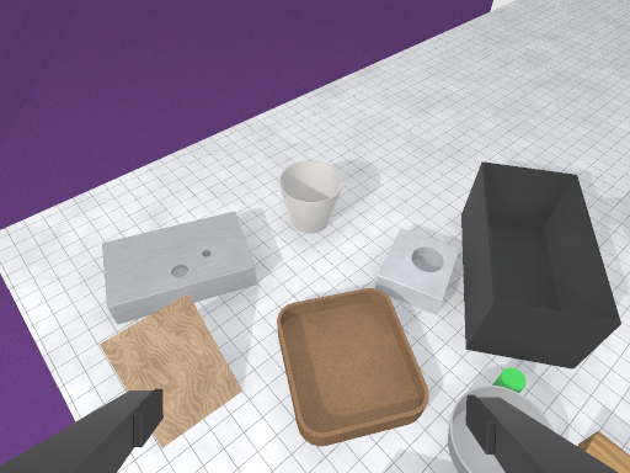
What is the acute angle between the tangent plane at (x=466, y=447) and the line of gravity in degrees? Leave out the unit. 90
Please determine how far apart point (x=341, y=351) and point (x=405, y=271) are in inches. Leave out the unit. 4.6
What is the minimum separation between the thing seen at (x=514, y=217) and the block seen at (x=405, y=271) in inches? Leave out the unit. 0.4
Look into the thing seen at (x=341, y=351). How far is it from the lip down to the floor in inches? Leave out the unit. 0.9
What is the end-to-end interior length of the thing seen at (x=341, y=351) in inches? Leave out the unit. 5.2
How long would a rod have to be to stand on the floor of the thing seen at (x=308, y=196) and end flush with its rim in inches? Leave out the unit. 2.5
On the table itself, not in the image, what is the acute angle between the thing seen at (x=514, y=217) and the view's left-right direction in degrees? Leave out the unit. 79
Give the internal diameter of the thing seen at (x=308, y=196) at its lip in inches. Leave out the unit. 2.9
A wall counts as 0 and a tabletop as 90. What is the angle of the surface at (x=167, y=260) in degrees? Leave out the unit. 90
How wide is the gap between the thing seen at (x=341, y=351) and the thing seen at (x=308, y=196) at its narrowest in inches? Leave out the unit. 4.2
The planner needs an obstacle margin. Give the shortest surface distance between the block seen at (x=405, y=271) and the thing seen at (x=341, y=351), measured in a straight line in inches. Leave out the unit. 0.6
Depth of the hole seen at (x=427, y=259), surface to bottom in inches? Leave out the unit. 0.9
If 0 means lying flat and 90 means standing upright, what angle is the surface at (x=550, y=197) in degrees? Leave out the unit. 90
